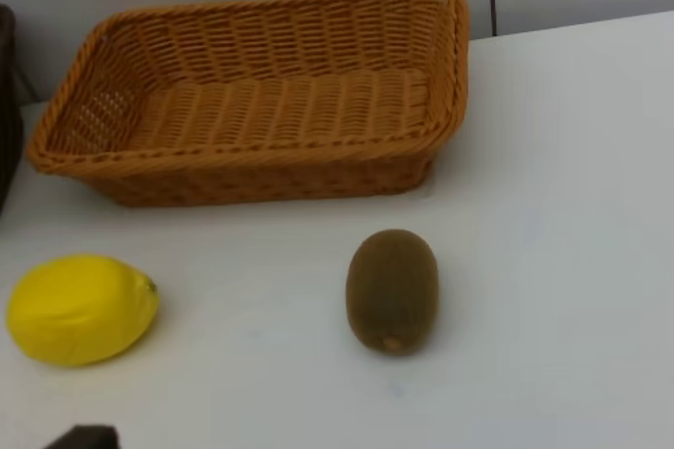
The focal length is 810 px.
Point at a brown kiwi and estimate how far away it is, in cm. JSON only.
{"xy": [390, 291], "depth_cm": 44.4}
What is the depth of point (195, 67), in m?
0.670
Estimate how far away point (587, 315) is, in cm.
46.0
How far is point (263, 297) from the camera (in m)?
0.507
